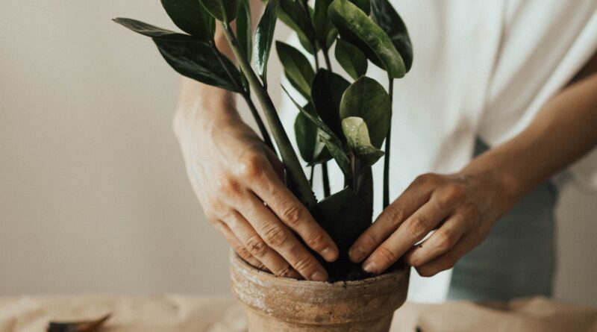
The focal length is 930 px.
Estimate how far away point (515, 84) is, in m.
1.05
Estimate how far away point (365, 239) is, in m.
0.72
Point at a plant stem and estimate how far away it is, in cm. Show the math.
Location: (274, 125)
Edge pixels: (223, 22), (311, 207)
Apparent size = sqrt((311 - 223)^2 + (207 - 22)^2) = 205 px
True size ≈ 15.8 cm
Distance from the camera = focal length * true size / apparent size = 930 * 15.8 / 205 = 71.7 cm
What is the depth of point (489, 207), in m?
0.80
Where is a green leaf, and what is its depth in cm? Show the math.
Location: (189, 55)
Edge pixels: (119, 18), (238, 89)
Apparent size = sqrt((238 - 119)^2 + (89 - 18)^2) = 139 px
True size ≈ 10.8 cm
Distance from the camera = focal length * true size / apparent size = 930 * 10.8 / 139 = 72.3 cm
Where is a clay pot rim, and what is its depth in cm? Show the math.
Location: (312, 283)
Edge pixels: (231, 262), (406, 271)
Apparent size = sqrt((406 - 231)^2 + (271 - 262)^2) = 175 px
True size ≈ 13.2 cm
Distance from the camera = focal length * true size / apparent size = 930 * 13.2 / 175 = 70.1 cm
